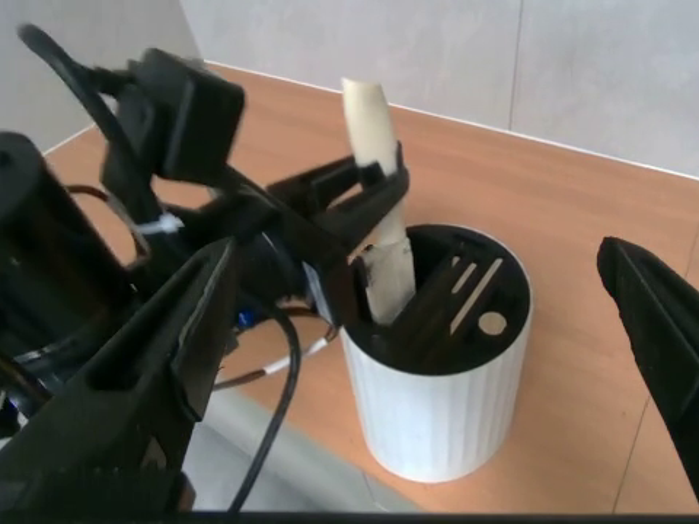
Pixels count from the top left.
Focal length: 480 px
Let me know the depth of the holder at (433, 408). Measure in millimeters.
352

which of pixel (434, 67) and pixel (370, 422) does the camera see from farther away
pixel (434, 67)

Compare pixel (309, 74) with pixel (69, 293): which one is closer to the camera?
pixel (69, 293)

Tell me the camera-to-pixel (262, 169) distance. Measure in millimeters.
876

